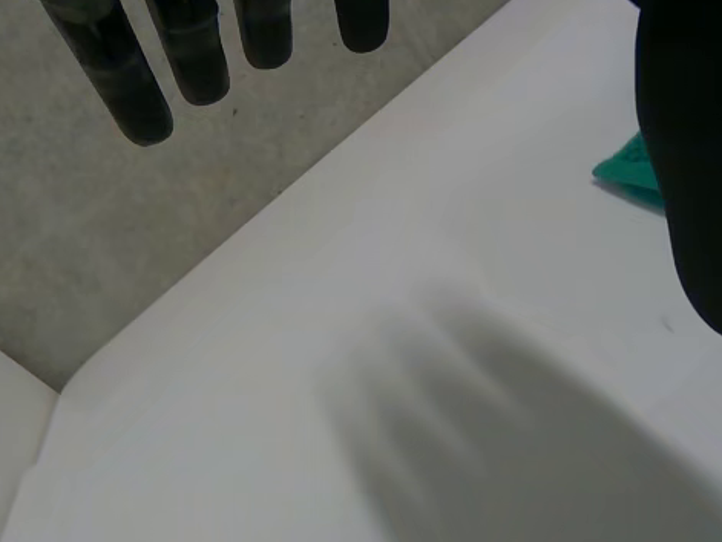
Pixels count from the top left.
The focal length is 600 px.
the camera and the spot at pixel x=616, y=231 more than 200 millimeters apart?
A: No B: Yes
B

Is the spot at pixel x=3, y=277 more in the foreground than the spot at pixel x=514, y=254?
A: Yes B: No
B

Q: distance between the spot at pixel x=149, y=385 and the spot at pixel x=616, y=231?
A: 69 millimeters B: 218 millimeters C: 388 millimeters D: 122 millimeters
C

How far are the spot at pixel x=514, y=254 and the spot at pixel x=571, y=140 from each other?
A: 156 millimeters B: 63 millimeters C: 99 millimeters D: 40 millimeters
C

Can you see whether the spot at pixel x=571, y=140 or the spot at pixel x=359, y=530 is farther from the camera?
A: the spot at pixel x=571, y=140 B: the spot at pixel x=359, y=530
A

